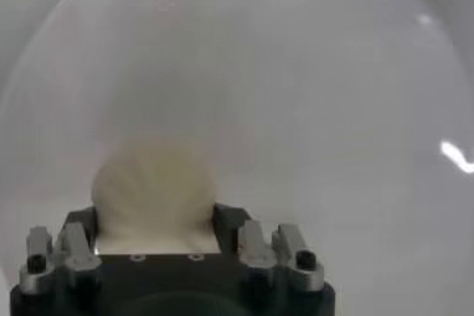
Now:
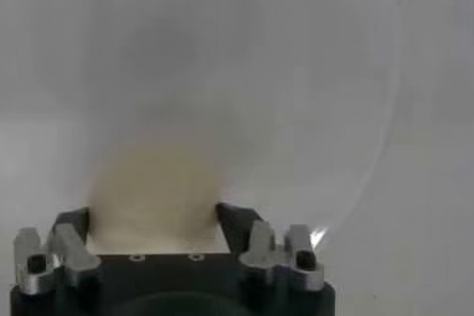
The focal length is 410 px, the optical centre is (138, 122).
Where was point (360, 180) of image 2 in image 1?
[437, 290]
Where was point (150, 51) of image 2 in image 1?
[259, 170]
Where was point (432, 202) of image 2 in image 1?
out of view
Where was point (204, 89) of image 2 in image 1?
[301, 204]
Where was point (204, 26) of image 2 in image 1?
[305, 150]
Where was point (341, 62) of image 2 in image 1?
[424, 185]
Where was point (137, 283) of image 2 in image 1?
on the gripper
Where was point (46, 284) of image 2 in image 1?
on the gripper
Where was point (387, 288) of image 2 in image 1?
out of view
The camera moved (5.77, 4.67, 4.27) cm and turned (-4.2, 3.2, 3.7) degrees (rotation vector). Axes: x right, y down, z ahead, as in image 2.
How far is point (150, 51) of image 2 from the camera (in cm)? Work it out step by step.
Match in image 1: (259, 170)
Lens distortion: small
Without the rotation = (259, 170) rotated by (4.2, -3.2, -3.7) degrees = (236, 132)
Disparity in x = 236 - 150 = 86 px
Pixels from centre = 236 - 138 = 98 px
Depth = (focal length * move right - pixels from centre * move ahead) / disparity = (410 * 5.77 - 98 * 4.27) / 86 = (2365.7 - 418.46) / 86 = 1947.24 / 86 = 22.6 cm
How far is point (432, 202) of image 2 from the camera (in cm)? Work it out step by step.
Match in image 1: out of view, so can't triangulate
Depth ≈ 29.0 cm
